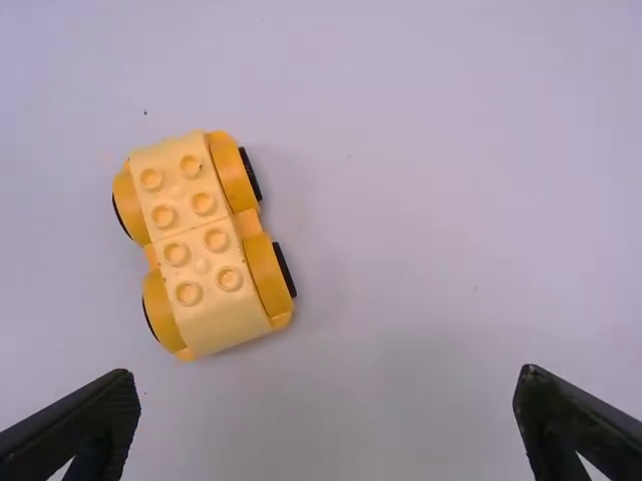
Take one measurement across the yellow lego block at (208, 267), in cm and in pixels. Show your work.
Actual size ~ 8.7 cm
Edge pixels: (163, 141), (235, 343)
Size in the image = sqrt((235 - 163)**2 + (343 - 141)**2) = 214 px
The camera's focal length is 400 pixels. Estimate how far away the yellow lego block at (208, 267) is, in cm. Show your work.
Distance from the camera = focal length * actual size / size in the image = 400 * 8.7 / 214 = 16.3 cm
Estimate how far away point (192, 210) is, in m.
0.152
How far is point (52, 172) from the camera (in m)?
0.195
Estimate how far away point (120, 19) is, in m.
0.212
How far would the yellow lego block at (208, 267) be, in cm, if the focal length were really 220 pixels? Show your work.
Distance from the camera = focal length * actual size / size in the image = 220 * 8.7 / 214 = 8.9 cm
